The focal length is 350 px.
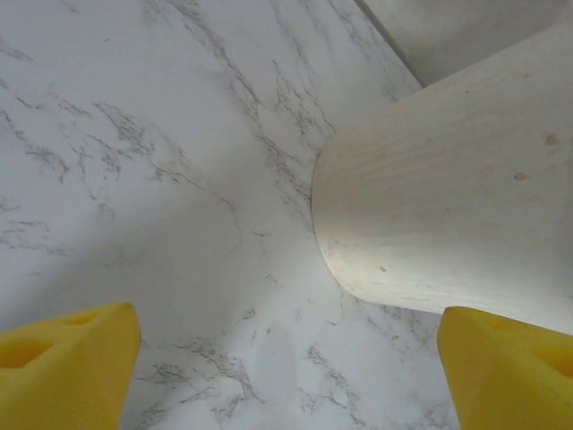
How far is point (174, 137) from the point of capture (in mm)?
280

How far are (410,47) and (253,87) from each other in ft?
1.125

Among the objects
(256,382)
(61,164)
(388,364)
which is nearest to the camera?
(61,164)

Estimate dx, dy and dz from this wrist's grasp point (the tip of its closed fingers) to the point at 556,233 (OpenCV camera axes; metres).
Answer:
(0.155, -0.018, 0.105)

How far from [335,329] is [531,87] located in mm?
274

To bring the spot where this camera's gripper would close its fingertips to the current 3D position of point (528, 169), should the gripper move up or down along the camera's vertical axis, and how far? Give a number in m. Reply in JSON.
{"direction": "up", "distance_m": 0.056}

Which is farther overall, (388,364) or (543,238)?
(388,364)

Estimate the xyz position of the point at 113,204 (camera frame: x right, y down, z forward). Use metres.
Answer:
(-0.121, -0.006, 0.245)

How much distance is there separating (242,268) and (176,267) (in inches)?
2.35

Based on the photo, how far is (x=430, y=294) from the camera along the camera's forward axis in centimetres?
29.8

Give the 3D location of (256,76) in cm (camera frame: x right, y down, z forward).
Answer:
(-2.8, -13.4, 34.4)

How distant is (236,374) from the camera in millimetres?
291

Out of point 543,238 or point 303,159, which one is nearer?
point 543,238

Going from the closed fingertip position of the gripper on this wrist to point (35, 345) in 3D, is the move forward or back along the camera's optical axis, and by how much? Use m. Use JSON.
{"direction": "back", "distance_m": 0.019}

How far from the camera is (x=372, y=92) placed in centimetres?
47.0

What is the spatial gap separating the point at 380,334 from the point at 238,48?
0.352m

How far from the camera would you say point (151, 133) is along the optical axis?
0.882ft

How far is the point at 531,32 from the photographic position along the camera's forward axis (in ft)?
1.570

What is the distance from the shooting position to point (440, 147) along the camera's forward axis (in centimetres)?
25.4

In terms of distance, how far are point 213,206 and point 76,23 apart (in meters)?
0.162

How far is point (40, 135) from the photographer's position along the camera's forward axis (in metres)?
0.222

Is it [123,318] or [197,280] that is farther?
[197,280]

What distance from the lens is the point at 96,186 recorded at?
0.239 m

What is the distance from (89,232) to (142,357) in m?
0.095

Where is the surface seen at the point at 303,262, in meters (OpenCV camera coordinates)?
(0.018, 0.050, 0.354)

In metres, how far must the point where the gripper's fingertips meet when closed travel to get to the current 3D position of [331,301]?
0.289

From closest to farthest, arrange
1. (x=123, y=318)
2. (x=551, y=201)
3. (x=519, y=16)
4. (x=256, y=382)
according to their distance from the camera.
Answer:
(x=123, y=318) < (x=551, y=201) < (x=256, y=382) < (x=519, y=16)
